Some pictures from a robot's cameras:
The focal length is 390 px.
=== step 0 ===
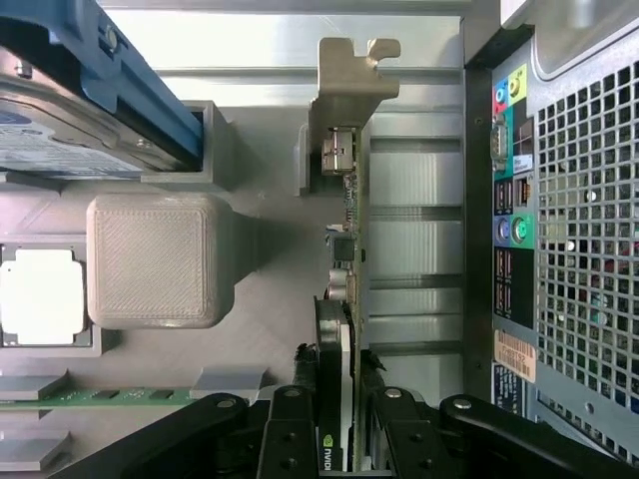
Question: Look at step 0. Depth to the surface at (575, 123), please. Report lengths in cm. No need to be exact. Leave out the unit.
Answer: 15

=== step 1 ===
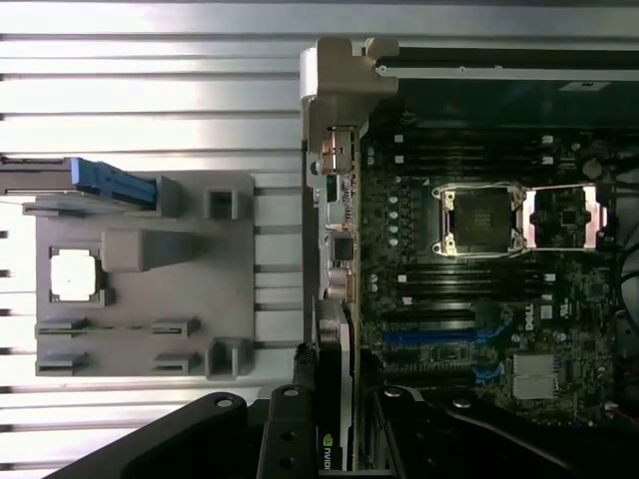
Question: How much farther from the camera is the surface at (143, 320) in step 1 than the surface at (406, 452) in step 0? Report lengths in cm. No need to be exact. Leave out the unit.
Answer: 32

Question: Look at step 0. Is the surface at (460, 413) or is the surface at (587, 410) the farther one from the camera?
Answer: surface at (587, 410)

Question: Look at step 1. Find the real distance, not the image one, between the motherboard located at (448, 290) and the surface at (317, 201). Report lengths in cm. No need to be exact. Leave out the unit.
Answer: 16

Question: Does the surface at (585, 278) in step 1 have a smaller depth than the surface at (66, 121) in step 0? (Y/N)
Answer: N

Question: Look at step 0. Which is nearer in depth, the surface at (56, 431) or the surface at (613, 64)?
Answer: surface at (613, 64)

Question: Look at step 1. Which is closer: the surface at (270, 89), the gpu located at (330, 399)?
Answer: gpu located at (330, 399)

